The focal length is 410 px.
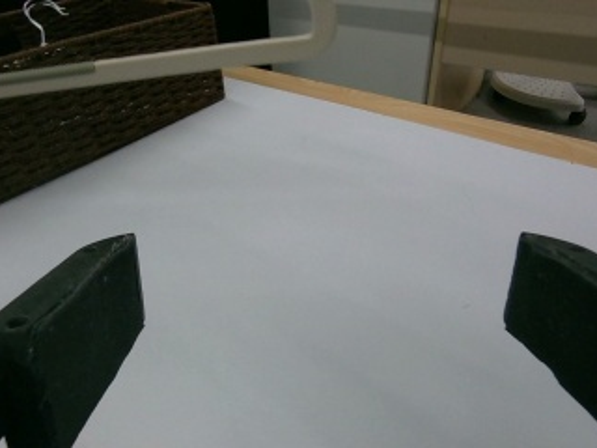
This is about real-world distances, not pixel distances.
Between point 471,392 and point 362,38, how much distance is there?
1493mm

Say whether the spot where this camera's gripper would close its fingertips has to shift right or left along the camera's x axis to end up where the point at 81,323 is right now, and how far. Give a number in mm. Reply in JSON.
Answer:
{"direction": "left", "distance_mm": 42}

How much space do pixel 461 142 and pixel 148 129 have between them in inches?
14.11

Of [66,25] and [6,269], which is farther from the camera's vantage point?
[66,25]

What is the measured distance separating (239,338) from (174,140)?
0.300 metres

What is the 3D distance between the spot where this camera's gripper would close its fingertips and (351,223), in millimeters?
229

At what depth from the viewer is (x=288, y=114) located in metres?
0.510

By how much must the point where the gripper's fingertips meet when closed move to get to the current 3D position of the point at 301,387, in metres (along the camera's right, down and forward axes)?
(-0.004, 0.086, 0.115)

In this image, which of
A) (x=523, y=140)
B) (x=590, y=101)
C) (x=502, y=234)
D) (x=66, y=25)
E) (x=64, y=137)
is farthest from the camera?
(x=590, y=101)

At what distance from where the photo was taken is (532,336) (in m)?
0.089

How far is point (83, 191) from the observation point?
1.322ft

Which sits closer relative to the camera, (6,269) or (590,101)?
(6,269)

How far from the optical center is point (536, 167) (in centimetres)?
38.5

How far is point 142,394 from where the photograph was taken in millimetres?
229

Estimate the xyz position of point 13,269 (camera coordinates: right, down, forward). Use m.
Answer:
(-0.229, 0.037, 0.318)

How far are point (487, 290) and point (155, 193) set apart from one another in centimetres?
30.0

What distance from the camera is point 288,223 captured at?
0.343 meters

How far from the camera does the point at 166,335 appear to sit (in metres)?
0.261

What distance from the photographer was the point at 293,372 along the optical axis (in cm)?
23.6

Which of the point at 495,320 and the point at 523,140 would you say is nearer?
the point at 495,320

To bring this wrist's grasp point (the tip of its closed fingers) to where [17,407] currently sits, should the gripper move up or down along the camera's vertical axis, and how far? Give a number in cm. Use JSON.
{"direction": "down", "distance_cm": 2.1}

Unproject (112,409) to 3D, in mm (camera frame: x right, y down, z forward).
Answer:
(-104, 104, 223)

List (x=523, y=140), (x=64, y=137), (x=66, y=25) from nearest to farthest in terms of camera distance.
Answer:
(x=64, y=137)
(x=523, y=140)
(x=66, y=25)

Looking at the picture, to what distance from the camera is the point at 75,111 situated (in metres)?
0.413

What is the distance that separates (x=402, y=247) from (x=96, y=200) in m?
0.290

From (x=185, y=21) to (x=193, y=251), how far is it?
303 millimetres

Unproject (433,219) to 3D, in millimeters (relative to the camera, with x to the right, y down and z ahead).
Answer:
(110, -4, 335)
